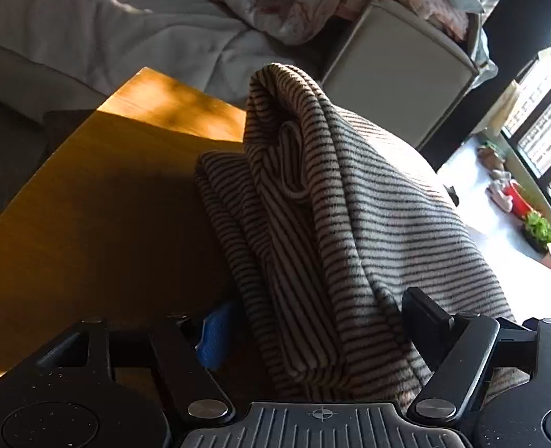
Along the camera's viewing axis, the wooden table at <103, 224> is 18.1 cm out.
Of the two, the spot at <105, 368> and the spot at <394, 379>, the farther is the spot at <394, 379>.
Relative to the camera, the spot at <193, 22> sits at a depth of 64.5 cm.
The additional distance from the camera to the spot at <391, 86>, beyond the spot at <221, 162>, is 42.4 cm.
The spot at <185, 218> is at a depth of 21.1 cm.
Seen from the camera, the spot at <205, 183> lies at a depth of 22.1 cm.
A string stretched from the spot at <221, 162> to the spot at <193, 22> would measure 56.0 cm.
